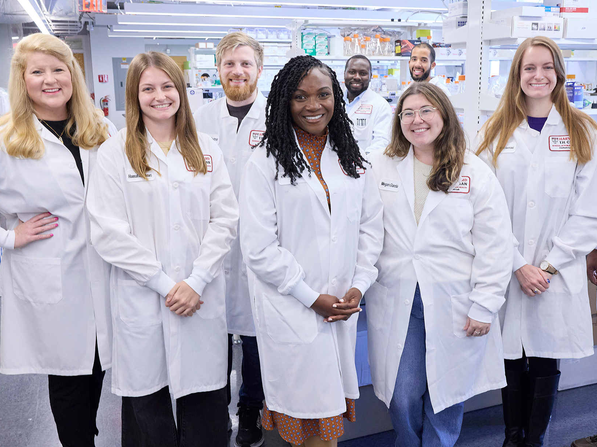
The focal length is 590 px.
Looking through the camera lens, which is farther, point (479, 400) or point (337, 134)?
point (479, 400)

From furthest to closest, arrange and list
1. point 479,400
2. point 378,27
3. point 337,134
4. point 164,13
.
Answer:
point 164,13, point 378,27, point 479,400, point 337,134

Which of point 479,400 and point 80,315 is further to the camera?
point 479,400

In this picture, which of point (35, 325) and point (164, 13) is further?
point (164, 13)

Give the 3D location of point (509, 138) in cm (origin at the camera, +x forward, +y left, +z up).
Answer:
(211, -77, 31)

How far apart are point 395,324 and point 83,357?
1062 millimetres

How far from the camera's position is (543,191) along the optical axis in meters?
2.06

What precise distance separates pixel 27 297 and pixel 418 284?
4.27ft

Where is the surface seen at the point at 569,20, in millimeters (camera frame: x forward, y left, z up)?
(3047, -1441, 1080)

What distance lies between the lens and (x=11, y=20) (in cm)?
1189

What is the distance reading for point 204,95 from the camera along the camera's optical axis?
7570mm

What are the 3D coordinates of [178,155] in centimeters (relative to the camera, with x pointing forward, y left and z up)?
(198, 39, 23)

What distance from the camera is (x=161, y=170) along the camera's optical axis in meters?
1.93

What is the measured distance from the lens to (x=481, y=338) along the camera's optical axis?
200cm

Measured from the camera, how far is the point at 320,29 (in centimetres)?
663

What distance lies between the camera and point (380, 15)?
868 centimetres

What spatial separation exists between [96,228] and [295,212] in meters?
0.62

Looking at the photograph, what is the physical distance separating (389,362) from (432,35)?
24.8ft

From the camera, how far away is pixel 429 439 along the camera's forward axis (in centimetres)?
212

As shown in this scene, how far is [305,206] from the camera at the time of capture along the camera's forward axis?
1830 mm

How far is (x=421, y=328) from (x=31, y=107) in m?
1.51

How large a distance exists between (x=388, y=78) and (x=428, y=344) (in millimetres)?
4782

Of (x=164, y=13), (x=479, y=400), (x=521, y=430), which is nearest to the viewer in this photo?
(x=521, y=430)
